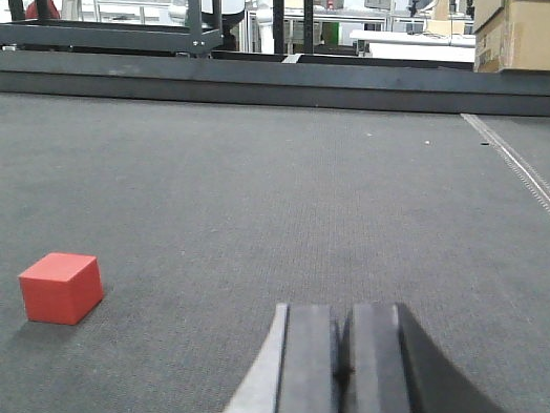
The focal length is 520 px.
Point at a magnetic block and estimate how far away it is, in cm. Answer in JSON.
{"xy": [61, 286], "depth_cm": 34.1}
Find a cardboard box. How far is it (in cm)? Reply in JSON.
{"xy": [547, 16], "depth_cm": 90.7}
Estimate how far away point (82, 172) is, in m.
0.621
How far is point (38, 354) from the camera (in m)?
0.323
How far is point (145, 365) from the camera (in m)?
0.317
